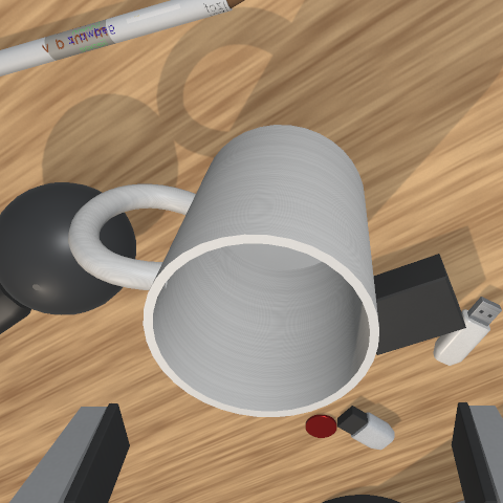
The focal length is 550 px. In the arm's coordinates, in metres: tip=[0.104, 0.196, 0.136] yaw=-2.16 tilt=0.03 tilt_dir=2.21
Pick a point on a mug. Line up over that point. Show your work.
Mug: at (248, 296)
Going straight down, the gripper lands at: (309, 185)
Offset right in the image: about -0.027 m
Offset up in the image: about -0.042 m
Image right, in the arm's axes = (cos(yaw), sin(yaw)) = (cos(-2.16), sin(-2.16)) = (-0.556, -0.831)
Image up, in the arm's axes = (-sin(yaw), cos(yaw)) = (0.831, -0.556)
Move = offset right * image right + offset up * image up = -0.027 * (-0.556, -0.831) + (-0.042) * (0.831, -0.556) = (-0.020, 0.046) m
New position = tip + move = (0.104, 0.196) + (-0.020, 0.046) = (0.084, 0.242) m
Distance to move = sqrt((-0.020)^2 + 0.046^2) = 0.050 m
Already lined up (within 0.02 m)? 0.050 >= 0.02, so no
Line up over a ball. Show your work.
Ball: at (46, 254)
Going straight down, the gripper lands at: (309, 185)
Offset right in the image: about -0.098 m
Offset up in the image: about -0.006 m
Image right, in the arm's axes = (cos(yaw), sin(yaw)) = (cos(-2.16), sin(-2.16)) = (-0.556, -0.831)
Image up, in the arm's axes = (-sin(yaw), cos(yaw)) = (0.831, -0.556)
Move = offset right * image right + offset up * image up = -0.098 * (-0.556, -0.831) + (-0.006) * (0.831, -0.556) = (0.050, 0.085) m
New position = tip + move = (0.104, 0.196) + (0.050, 0.085) = (0.154, 0.281) m
Distance to move = sqrt(0.050^2 + 0.085^2) = 0.099 m
Already lined up (within 0.02 m)? 0.099 >= 0.02, so no
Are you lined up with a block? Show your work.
Block: at (415, 304)
Going straight down, the gripper lands at: (309, 185)
Offset right in the image: about 0.049 m
Offset up in the image: about -0.054 m
Image right, in the arm's axes = (cos(yaw), sin(yaw)) = (cos(-2.16), sin(-2.16)) = (-0.556, -0.831)
Image up, in the arm's axes = (-sin(yaw), cos(yaw)) = (0.831, -0.556)
Move = offset right * image right + offset up * image up = 0.049 * (-0.556, -0.831) + (-0.054) * (0.831, -0.556) = (-0.072, -0.011) m
New position = tip + move = (0.104, 0.196) + (-0.072, -0.011) = (0.032, 0.185) m
Distance to move = sqrt((-0.072)^2 + (-0.011)^2) = 0.073 m
Lined up (within 0.02 m)? 0.073 >= 0.02, so no
